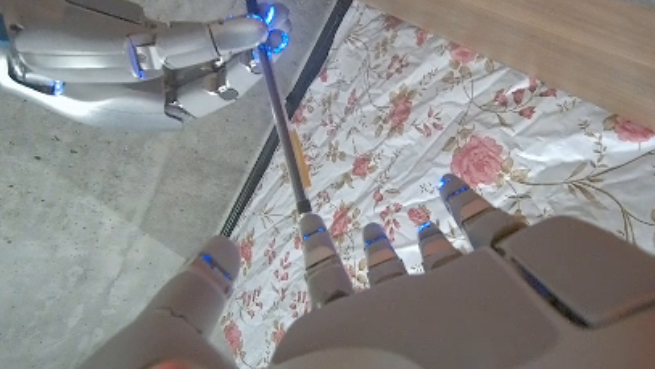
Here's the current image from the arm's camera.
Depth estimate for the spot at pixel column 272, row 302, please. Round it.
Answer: 86 cm
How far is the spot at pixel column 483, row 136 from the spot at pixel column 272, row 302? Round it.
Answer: 58 cm
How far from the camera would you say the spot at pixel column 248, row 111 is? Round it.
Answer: 100 cm
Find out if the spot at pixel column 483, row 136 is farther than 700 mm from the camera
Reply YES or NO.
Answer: NO
